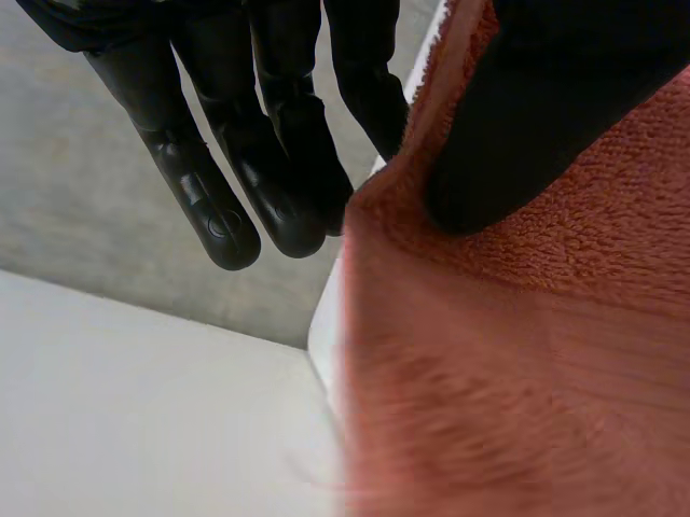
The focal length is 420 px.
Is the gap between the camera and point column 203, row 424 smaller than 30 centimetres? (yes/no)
No
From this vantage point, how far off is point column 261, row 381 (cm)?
52.9 centimetres
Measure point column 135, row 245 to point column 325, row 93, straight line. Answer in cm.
35.4 centimetres
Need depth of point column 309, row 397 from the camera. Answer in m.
0.534 metres
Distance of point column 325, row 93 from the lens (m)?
0.625 metres
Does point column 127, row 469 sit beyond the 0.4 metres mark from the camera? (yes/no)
No
